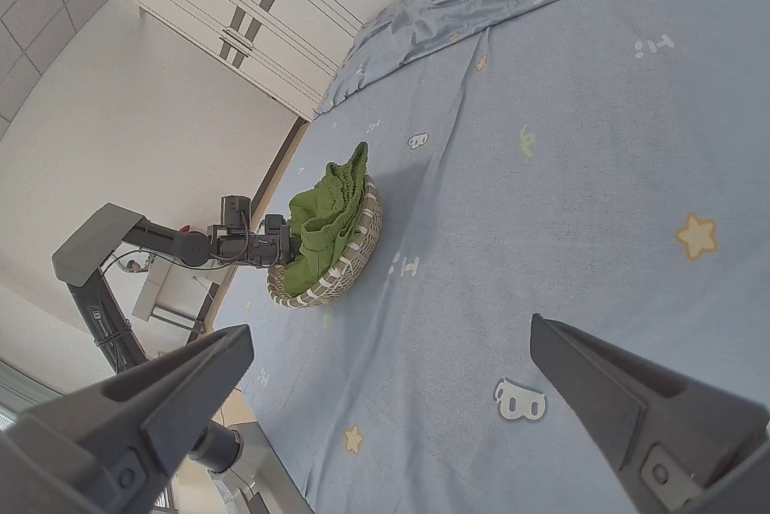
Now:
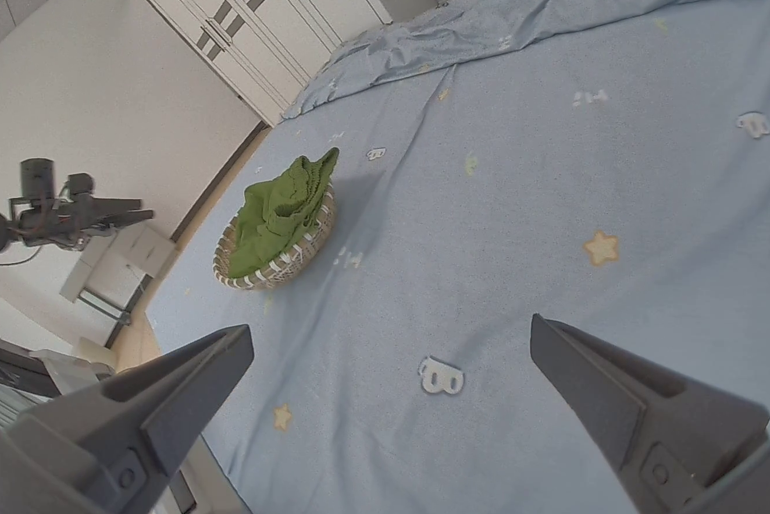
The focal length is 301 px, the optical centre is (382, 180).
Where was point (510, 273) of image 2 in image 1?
[592, 275]
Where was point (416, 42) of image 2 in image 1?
[440, 10]
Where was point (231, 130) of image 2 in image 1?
[271, 130]
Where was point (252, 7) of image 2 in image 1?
[265, 7]
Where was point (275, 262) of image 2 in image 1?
[324, 278]
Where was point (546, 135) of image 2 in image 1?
[611, 98]
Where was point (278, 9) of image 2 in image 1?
[292, 3]
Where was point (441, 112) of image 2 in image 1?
[483, 85]
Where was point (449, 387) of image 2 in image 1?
[529, 413]
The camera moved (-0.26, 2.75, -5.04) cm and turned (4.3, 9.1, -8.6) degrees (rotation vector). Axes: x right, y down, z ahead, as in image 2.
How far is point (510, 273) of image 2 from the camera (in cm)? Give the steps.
Same point in image 1: (592, 275)
Lens distortion: too large to triangulate
Depth by eye ≈ 29.4 cm
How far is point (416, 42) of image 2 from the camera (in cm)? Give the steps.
Same point in image 1: (440, 10)
Lens distortion: too large to triangulate
Depth by eye ≈ 79.0 cm
